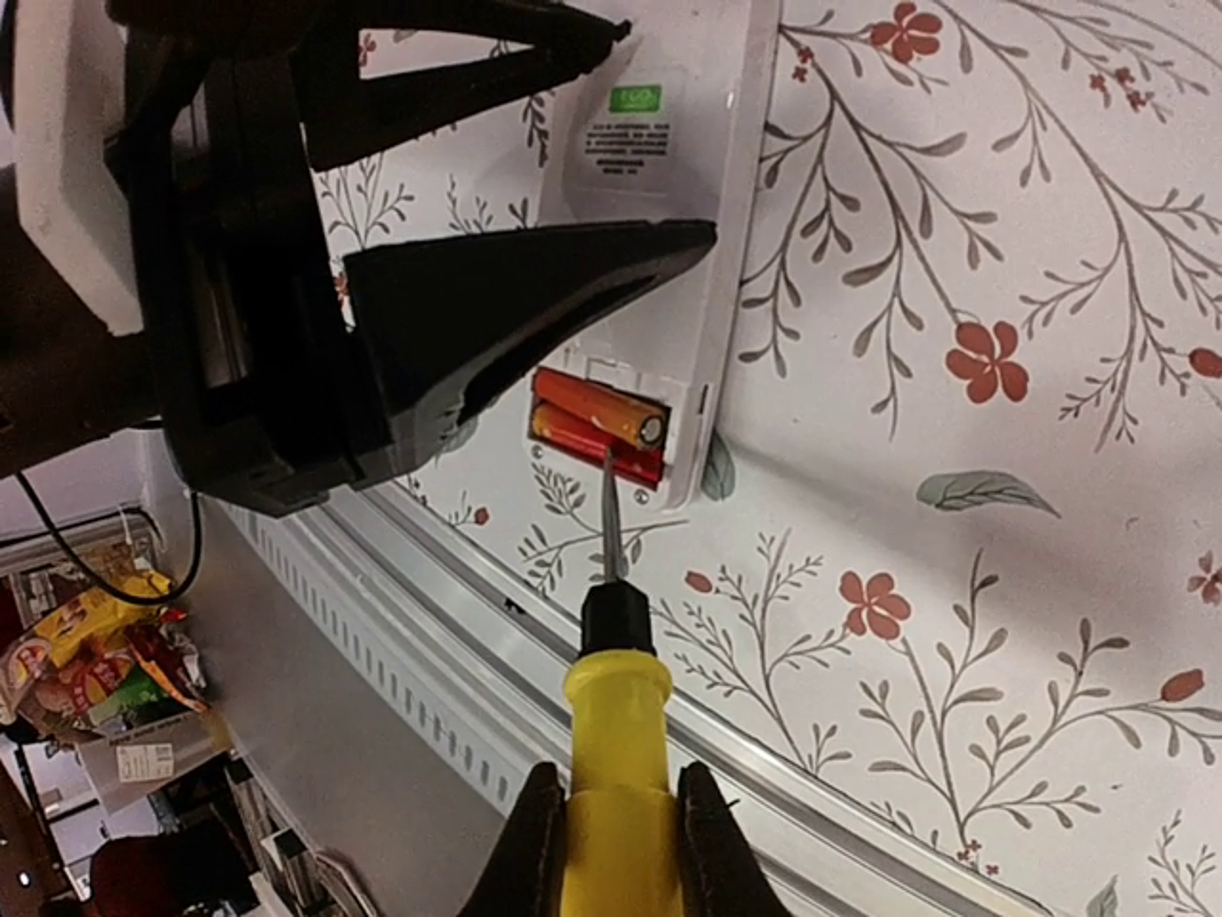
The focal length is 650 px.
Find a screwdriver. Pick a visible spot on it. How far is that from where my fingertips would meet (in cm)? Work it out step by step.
Where the fingertips would meet: at (623, 789), depth ~ 9.3 cm
Screwdriver: at (621, 858), depth ~ 6.9 cm
Ahead = object depth - fingertip depth = 6.9 - 9.3 = -2.4 cm
Right of the fingertips ~ -0.1 cm
Down from the fingertips ~ -0.3 cm
Total distance = sqrt(ahead**2 + right**2 + down**2) = sqrt((-2.4)**2 + (-0.1)**2 + (-0.3)**2) = 2.4 cm
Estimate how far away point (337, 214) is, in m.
0.25
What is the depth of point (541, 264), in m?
0.10
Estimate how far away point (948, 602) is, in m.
0.13
